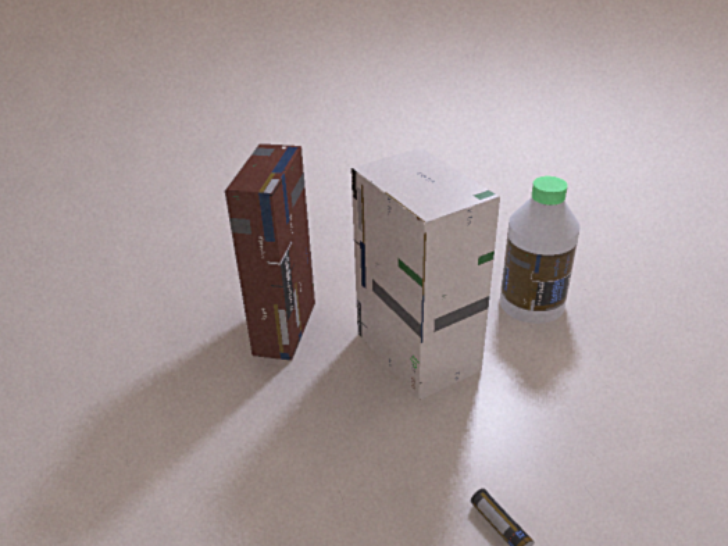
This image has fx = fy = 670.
**Compute the norm of the vector from the spot at (295,352) to the bottle at (539,254). Roughly is fine.**
~24 centimetres

**Depth to the bottle at (539,254), please. Roughly is fine.**
~61 centimetres

**What's the z-distance of the battery at (502,523) from the camera? Roughly is fine.**
~46 centimetres

**closest to cam between the spot at (349,318) and the box at (273,247)?**
the box at (273,247)

**Between the spot at (317,542) and the spot at (727,514), how far is it? Roughly is fine.**
~29 centimetres

**Determine whether the spot at (384,91) is located at a distance greater than 200 centimetres from the camera. (yes/no)**
no

